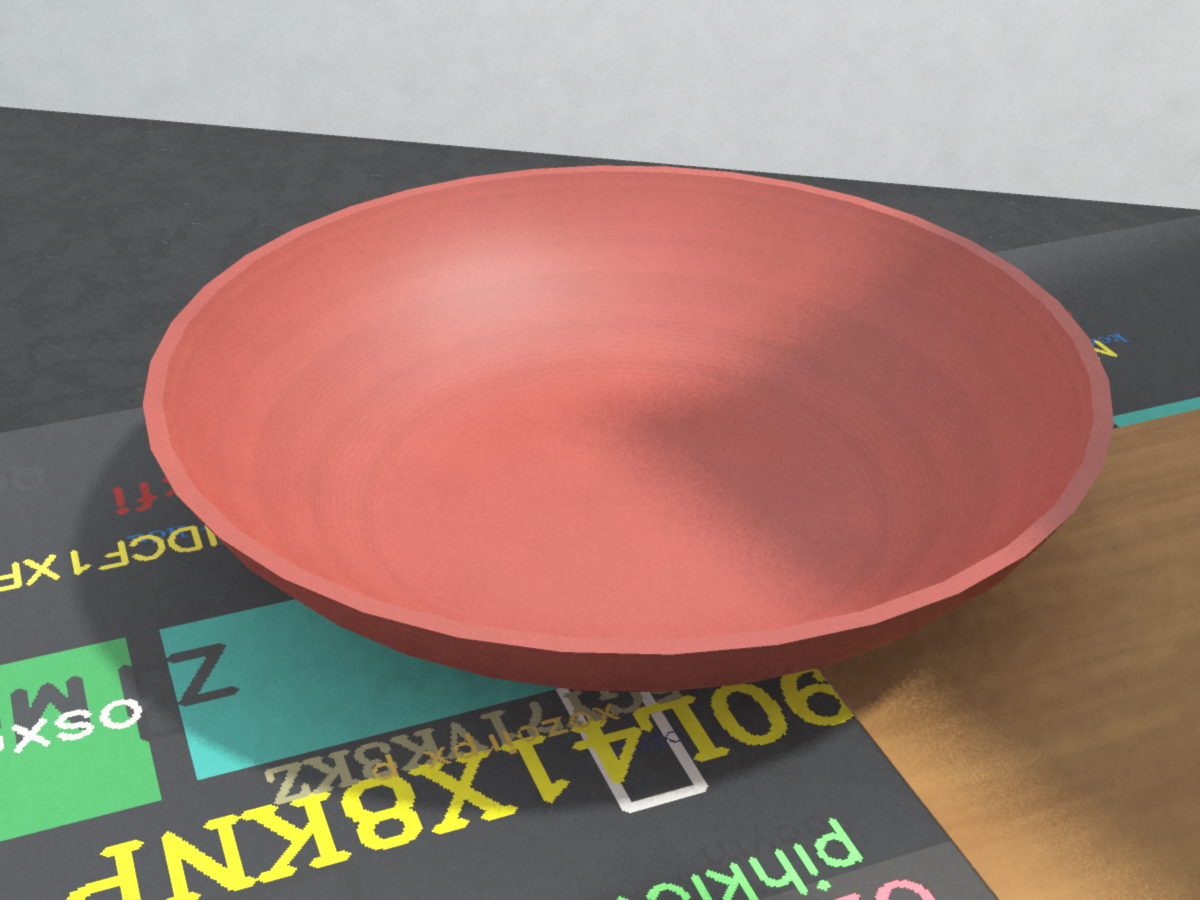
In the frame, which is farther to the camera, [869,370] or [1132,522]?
[869,370]

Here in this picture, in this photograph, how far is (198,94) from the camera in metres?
2.732

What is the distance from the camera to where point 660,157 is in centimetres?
262.0

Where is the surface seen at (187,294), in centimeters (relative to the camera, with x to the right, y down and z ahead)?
(-56.9, -21.4, 222.8)

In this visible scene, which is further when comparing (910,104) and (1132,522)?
(910,104)

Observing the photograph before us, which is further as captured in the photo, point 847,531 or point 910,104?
point 910,104

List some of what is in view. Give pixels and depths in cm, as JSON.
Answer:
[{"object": "bowl", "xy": [628, 423], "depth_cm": 31.0}]

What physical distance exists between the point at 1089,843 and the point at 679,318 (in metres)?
0.144

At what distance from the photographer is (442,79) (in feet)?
8.615

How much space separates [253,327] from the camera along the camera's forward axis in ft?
0.971

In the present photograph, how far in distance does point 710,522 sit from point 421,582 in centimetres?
5.2

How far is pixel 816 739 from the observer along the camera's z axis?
0.243m

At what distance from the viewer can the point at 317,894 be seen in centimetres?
21.7

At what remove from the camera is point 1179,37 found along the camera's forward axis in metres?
2.352

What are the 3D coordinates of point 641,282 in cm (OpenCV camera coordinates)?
(0.9, -3.5, 33.5)

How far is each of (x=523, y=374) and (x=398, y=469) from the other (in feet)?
0.128

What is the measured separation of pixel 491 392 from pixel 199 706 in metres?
0.095

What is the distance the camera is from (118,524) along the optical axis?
0.289m
